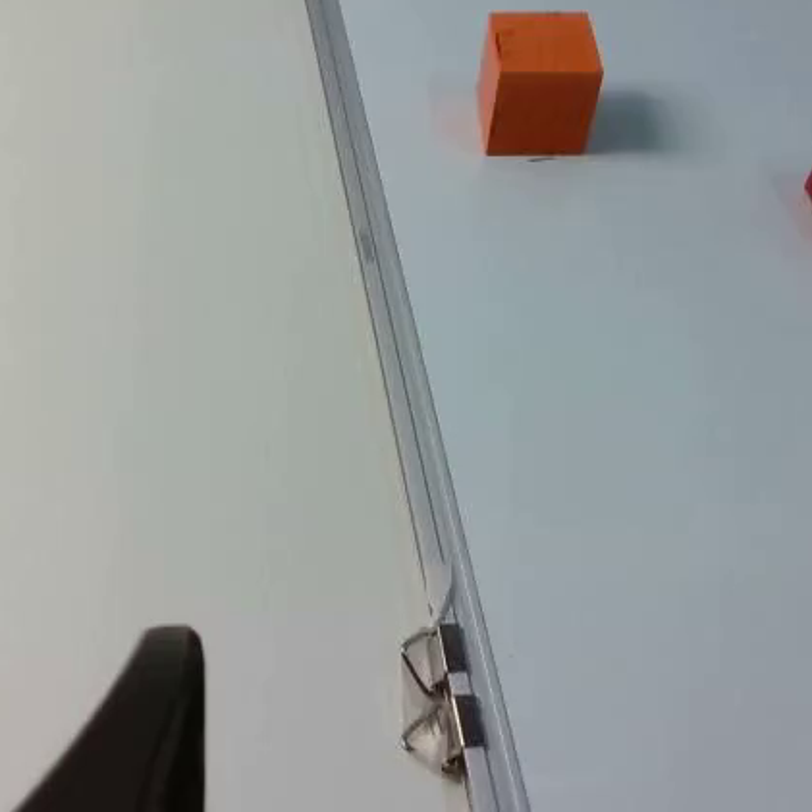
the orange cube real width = 6 centimeters
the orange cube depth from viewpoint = 55 centimeters
